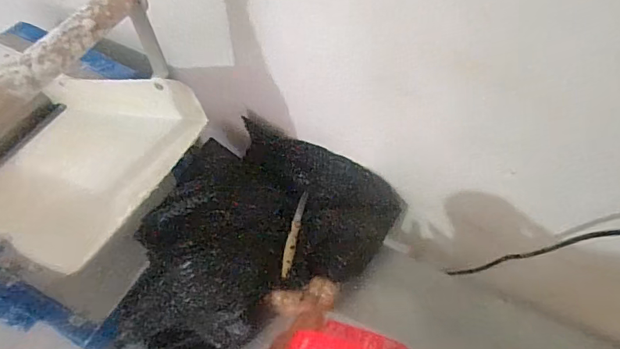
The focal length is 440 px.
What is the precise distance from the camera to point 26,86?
34.9 cm

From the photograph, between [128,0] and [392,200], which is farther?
[392,200]

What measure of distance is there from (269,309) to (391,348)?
0.241 m

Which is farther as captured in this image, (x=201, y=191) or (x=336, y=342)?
(x=201, y=191)

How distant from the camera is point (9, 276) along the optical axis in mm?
615

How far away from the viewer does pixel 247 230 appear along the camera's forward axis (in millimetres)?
724

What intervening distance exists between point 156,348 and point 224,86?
434 mm

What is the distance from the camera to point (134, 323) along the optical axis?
72.2 cm

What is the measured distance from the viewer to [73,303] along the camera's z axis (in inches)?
30.52

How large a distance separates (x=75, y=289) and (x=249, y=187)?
0.359m

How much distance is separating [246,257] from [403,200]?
266 millimetres

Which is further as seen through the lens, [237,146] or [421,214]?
[237,146]

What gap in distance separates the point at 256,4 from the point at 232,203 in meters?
0.331

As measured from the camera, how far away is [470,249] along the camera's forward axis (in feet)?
2.448

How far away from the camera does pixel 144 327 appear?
2.334 ft

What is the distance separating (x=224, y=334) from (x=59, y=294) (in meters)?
0.298

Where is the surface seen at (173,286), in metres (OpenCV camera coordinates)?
(-0.216, 0.177, 0.700)

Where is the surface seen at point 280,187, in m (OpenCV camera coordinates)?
(-0.049, 0.022, 0.741)

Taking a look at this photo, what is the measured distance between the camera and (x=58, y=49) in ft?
1.206

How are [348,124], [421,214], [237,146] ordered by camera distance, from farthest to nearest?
[237,146]
[421,214]
[348,124]

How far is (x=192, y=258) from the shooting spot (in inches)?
27.85

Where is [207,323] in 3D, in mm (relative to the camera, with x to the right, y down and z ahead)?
(-160, 232, 688)

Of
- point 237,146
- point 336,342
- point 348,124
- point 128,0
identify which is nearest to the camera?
point 336,342
